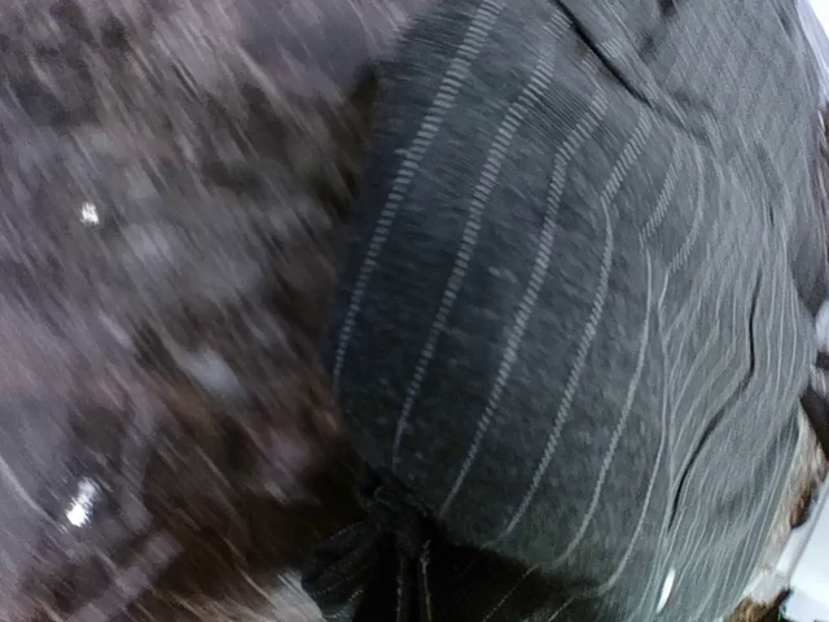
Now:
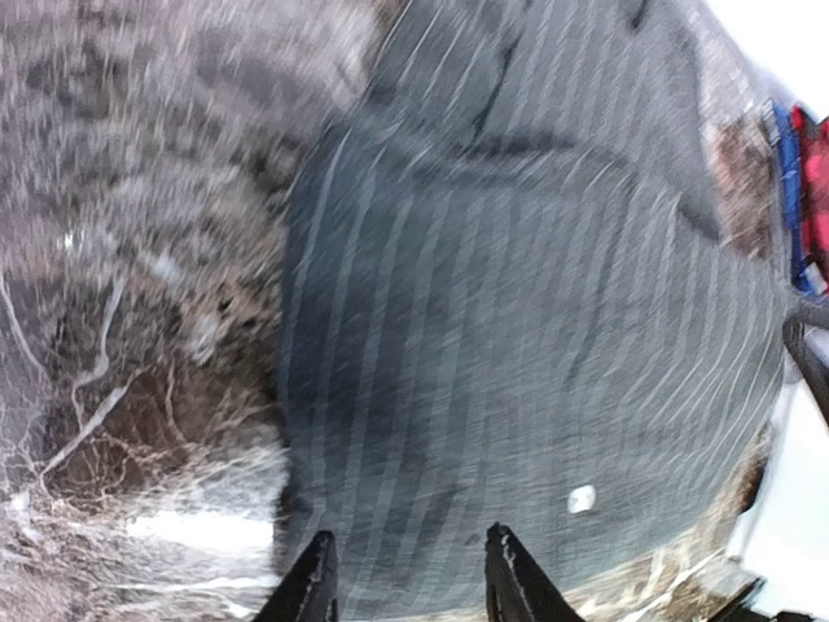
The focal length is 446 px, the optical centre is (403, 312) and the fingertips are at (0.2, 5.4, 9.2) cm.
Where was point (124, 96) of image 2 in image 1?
[123, 82]
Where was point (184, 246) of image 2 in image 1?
[239, 336]
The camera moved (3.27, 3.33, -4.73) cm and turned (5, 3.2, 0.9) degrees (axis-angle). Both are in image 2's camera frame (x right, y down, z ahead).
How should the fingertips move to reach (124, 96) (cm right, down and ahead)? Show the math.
In image 1: (123, 82)
Lens distortion: too large to triangulate
Estimated depth ~ 11.5 cm
Right of the camera ~ -9.2 cm
Down from the camera ~ -7.1 cm
Offset = (right, down, depth) - fingertips = (-9.2, -7.1, 11.5) - (0.2, 5.4, 9.2) = (-9.4, -12.5, 2.3) cm
Between the fingers? no
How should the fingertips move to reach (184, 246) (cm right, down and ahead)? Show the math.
In image 1: (239, 336)
Lens distortion: large, but it has little effect on this depth
Without the rotation = (239, 336) rotated by (-5, -3.2, -0.9) degrees = (209, 379)
Disparity in y = 379 - 246 = 133 px
Pixels from centre = 379 - 312 = 67 px
Depth = (focal length * move down - pixels from centre * move ahead) / disparity = (446 * 3.33 - 67 * (-4.73)) / 133 = (1485.18 - (-316.91)) / 133 = 1802.09 / 133 = 13.5 cm
Right of the camera ~ -7.2 cm
Down from the camera ~ -2.2 cm
Offset = (right, down, depth) - fingertips = (-7.2, -2.2, 13.5) - (0.2, 5.4, 9.2) = (-7.4, -7.6, 4.3) cm
Between the fingers? no
